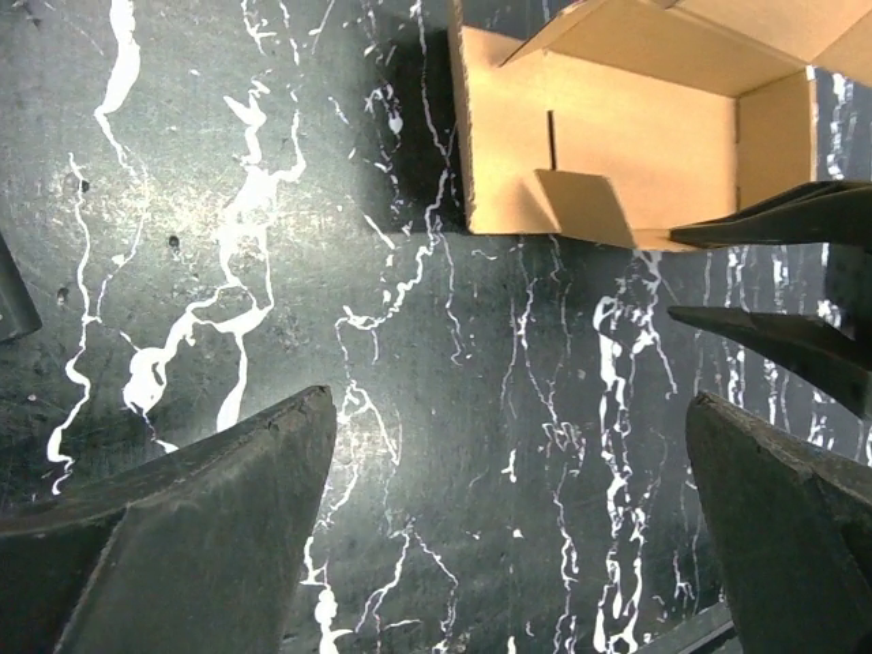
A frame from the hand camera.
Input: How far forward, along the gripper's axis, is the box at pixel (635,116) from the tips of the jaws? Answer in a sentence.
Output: Ignoring sideways offset, the box at pixel (635,116) is ahead of the fingertips along the approach axis by 22.3 centimeters.
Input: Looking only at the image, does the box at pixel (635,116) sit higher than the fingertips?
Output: Yes.
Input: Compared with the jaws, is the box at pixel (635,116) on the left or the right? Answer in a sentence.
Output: The side of the gripper that the box at pixel (635,116) is on is the right.
